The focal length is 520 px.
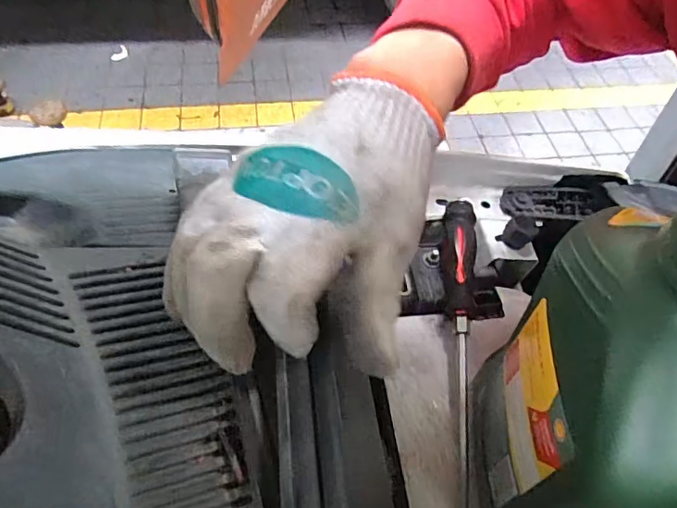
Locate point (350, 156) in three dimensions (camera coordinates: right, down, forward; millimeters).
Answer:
(6, -43, 235)

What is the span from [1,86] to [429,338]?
246.8cm

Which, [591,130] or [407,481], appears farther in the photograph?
[591,130]

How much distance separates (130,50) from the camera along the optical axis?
2540 millimetres

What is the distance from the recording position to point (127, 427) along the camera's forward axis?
243 mm

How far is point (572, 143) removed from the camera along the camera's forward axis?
2244mm

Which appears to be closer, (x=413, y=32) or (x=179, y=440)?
(x=179, y=440)

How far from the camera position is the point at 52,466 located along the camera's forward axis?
20.5 centimetres

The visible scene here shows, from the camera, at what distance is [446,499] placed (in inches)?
11.68

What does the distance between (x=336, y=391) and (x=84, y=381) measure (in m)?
0.116

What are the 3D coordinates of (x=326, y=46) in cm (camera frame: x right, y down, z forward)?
(-5.1, -103.8, 265.9)

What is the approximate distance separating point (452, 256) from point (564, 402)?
196mm

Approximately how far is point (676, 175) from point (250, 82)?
1.769m

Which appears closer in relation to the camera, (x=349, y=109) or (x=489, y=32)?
(x=349, y=109)

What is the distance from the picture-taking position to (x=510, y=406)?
0.250 m

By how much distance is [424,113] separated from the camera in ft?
0.887

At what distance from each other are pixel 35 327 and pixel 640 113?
2.531 metres

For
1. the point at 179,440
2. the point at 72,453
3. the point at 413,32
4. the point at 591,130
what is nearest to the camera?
the point at 72,453

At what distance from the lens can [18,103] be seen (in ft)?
7.388

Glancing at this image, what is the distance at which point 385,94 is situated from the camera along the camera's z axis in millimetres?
268

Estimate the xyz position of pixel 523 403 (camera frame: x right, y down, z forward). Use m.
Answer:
(0.086, 0.069, 0.235)

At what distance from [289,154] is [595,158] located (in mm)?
2255

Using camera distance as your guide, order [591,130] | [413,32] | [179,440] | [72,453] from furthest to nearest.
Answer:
[591,130] → [413,32] → [179,440] → [72,453]
